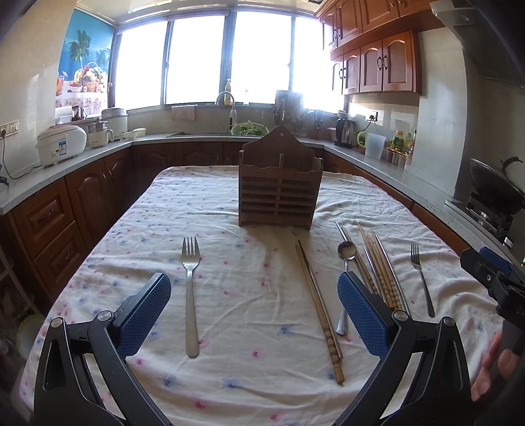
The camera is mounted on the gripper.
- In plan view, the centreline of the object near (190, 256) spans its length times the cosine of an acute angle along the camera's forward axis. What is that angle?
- 17 deg
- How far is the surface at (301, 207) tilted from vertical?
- 1 deg
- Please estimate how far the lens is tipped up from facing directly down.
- 63 deg
